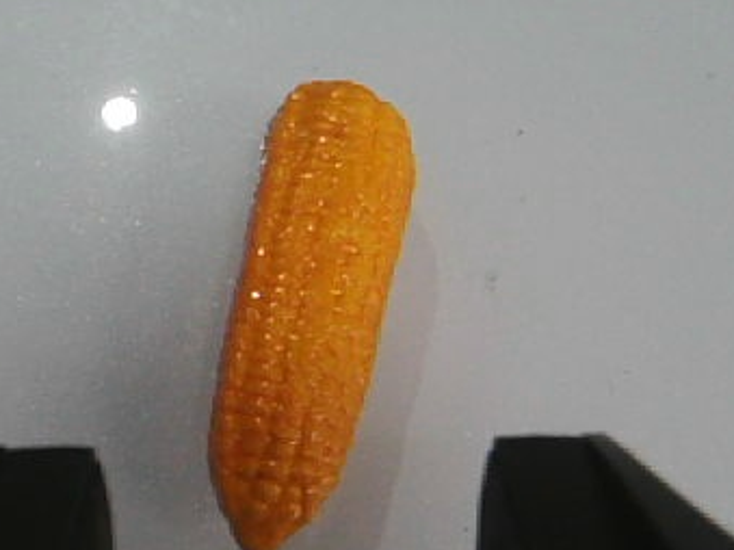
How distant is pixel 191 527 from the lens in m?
0.30

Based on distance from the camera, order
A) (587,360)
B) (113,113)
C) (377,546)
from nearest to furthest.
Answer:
(377,546) → (587,360) → (113,113)

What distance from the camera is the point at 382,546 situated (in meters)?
0.30

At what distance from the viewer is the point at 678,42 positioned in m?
0.37

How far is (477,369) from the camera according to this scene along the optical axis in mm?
322

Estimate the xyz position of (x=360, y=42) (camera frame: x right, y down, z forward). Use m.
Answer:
(-0.002, -0.080, 0.365)

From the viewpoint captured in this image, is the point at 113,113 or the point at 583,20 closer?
the point at 113,113

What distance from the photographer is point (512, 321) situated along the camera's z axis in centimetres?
32.8

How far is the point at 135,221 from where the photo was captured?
0.33m

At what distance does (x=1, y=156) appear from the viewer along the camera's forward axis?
1.117ft

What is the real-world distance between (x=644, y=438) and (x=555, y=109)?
4.35 inches

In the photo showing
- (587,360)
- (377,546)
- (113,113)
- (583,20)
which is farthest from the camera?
(583,20)

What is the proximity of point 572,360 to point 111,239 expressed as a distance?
14.6 cm

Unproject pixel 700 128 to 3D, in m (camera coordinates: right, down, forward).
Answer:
(0.107, -0.048, 0.357)

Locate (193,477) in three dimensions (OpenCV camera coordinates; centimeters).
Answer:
(-5.0, 5.8, 30.5)

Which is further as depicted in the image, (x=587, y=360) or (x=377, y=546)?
(x=587, y=360)

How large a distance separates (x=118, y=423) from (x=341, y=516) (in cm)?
7.0

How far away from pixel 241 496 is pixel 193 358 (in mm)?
61

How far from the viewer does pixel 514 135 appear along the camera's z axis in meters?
0.35

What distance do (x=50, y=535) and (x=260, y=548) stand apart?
18.7cm

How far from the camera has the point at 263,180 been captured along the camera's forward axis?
0.988 feet

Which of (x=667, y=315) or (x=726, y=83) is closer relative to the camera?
(x=667, y=315)

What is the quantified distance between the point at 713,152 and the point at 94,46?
20.8 cm
